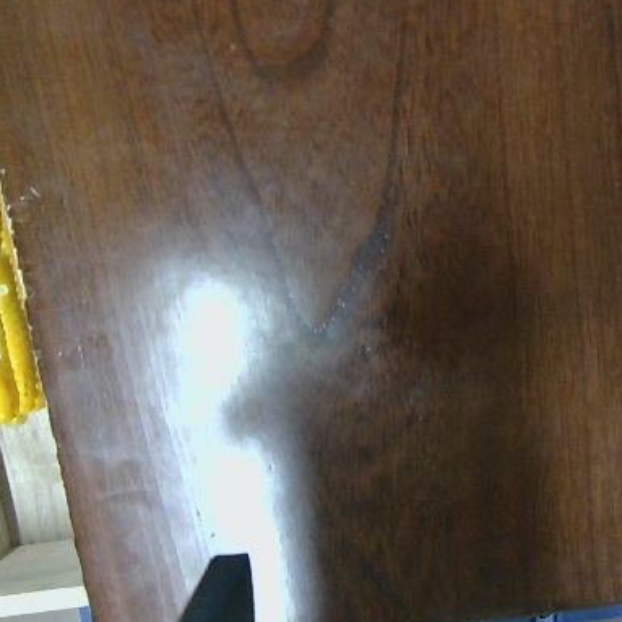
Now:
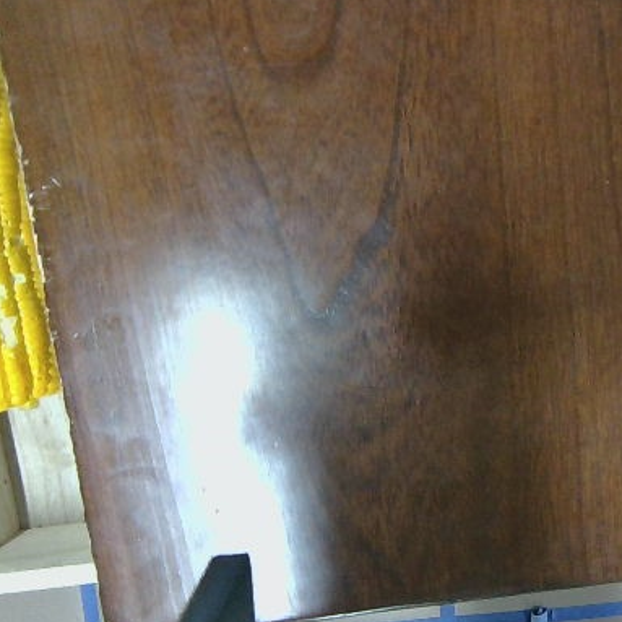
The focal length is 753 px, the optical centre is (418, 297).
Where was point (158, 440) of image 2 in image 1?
[149, 463]
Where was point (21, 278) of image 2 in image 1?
[4, 289]
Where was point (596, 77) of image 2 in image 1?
[607, 73]
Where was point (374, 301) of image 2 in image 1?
[373, 313]
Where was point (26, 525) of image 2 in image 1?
[18, 541]
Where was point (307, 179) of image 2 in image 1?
[301, 185]
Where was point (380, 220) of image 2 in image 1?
[379, 227]
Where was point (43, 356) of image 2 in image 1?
[28, 371]
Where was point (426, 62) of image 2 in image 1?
[425, 59]
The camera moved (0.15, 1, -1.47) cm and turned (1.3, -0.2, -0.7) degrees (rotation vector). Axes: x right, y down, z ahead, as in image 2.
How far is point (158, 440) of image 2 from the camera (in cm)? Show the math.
Same point in image 1: (149, 463)
Lens distortion: small
Corrected for the turn = (149, 463) rotated by (-1.3, 0.2, 0.7) degrees = (148, 477)
Shift in y = 477 - 440 = 37 px
Pixels from centre = 477 - 297 = 180 px
Depth = (focal length × move down - pixels from centre × move ahead) / shift = (753 × 1 - 180 × (-1.47)) / 37 = (753 - (-264.6)) / 37 = 1017.6 / 37 = 27.5 cm
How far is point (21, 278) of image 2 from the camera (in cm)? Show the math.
Same point in image 1: (4, 289)
Lens distortion: small
Corrected for the turn = (4, 289) rotated by (-1.3, 0.2, 0.7) degrees = (7, 301)
Shift in y = 301 - 278 = 23 px
Pixels from centre = 301 - 297 = 4 px
Depth = (focal length × move down - pixels from centre × move ahead) / shift = (753 × 1 - 4 × (-1.47)) / 23 = (753 - (-5.88)) / 23 = 758.88 / 23 = 33.0 cm
